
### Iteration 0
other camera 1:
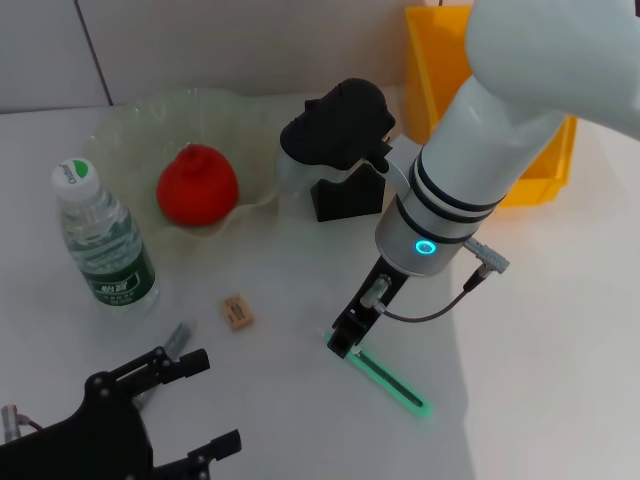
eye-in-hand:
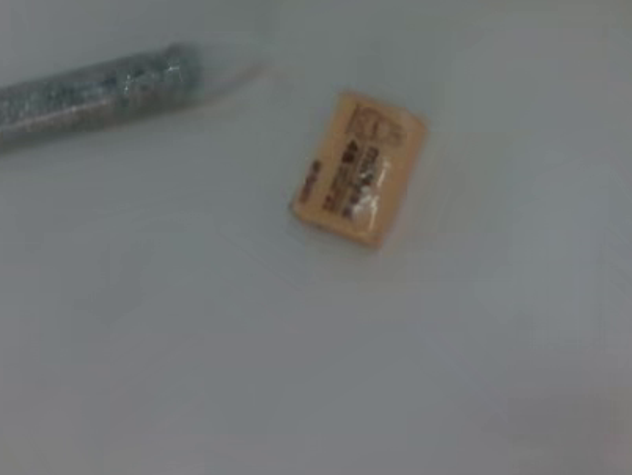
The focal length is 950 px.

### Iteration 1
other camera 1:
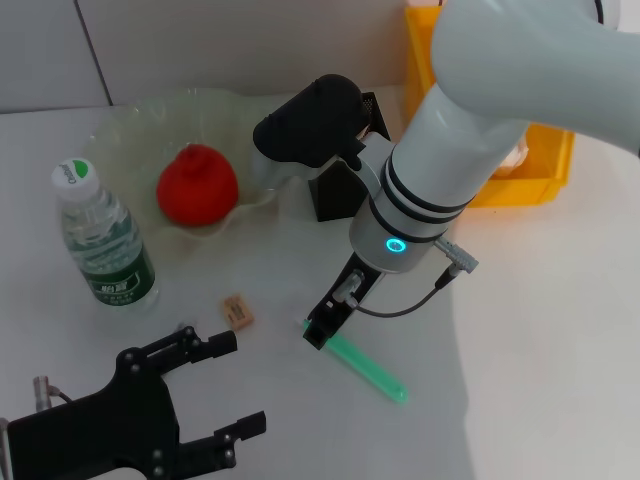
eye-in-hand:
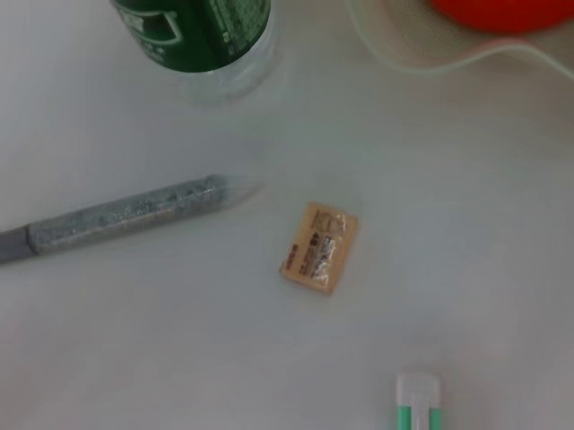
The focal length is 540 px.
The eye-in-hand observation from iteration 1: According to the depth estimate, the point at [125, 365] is 22 centimetres from the camera.
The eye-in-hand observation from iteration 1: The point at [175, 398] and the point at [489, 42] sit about 20 centimetres from each other.
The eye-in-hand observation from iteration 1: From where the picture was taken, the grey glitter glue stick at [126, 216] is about 23 centimetres away.
